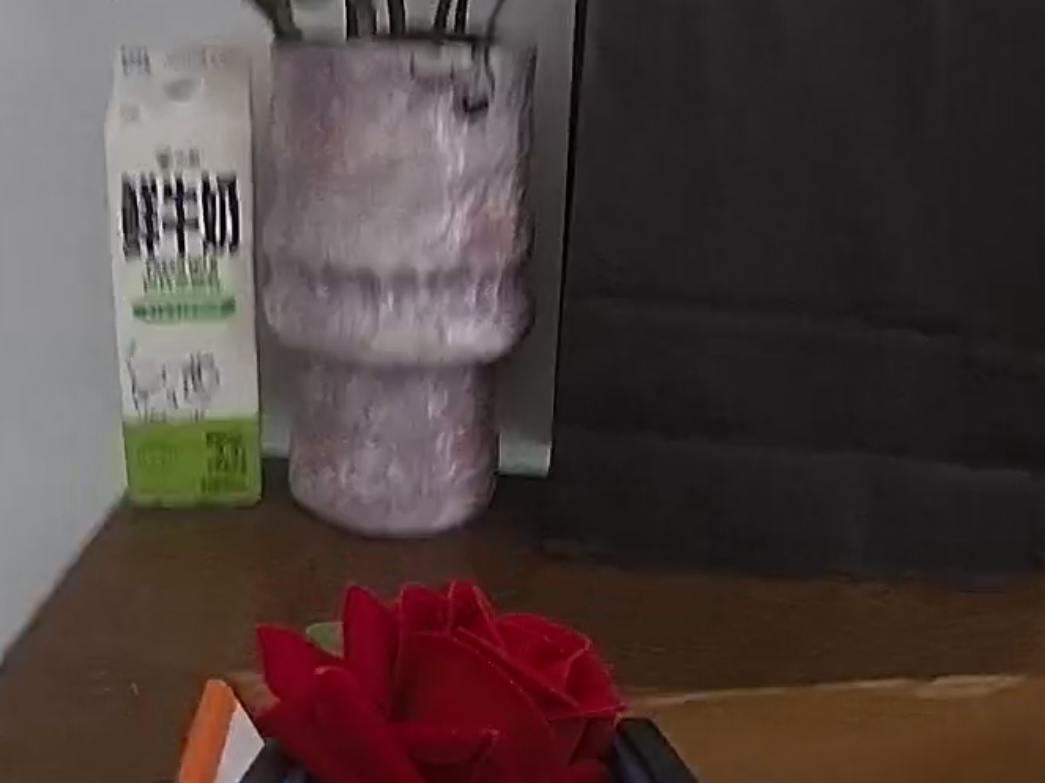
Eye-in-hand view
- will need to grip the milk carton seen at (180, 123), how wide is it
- 6.9cm
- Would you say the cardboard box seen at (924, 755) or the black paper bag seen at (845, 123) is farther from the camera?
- the black paper bag
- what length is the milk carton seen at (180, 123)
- 23.7cm
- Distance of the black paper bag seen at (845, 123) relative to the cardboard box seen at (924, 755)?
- 28.2cm
